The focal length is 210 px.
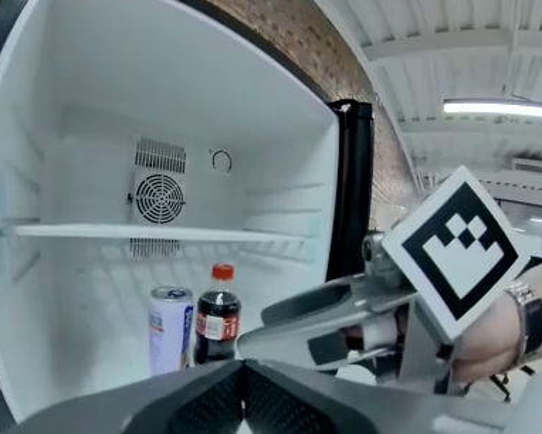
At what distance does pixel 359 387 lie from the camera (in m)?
0.065

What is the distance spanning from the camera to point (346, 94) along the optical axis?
138.4 centimetres

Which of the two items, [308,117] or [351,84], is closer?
[308,117]

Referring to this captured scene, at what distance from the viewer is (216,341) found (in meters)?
0.235

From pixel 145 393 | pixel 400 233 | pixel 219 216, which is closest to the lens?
pixel 145 393

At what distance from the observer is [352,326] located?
0.369 feet

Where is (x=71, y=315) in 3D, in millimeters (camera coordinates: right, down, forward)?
(-293, 136, 211)

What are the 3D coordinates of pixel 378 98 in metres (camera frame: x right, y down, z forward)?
(1.086, -1.207, 2.021)

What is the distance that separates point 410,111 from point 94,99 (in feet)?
12.215

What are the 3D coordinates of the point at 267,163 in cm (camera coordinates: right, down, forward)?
(-0.6, -10.1, 41.1)

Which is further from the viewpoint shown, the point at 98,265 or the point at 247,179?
the point at 247,179

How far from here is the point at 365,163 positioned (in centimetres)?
32.4

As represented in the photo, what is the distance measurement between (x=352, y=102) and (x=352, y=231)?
201 millimetres

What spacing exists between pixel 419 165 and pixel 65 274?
17.536 ft

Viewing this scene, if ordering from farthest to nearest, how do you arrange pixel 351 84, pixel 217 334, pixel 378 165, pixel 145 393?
pixel 378 165 → pixel 351 84 → pixel 217 334 → pixel 145 393

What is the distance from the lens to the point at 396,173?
8.968 feet

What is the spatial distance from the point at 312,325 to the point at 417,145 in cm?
460.0

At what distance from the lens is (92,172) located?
248mm

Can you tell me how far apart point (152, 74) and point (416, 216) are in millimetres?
286

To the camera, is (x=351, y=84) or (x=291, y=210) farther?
(x=351, y=84)

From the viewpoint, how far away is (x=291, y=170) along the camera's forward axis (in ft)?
1.232

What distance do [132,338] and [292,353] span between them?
1.051ft

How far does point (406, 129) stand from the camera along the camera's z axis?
3.125 m
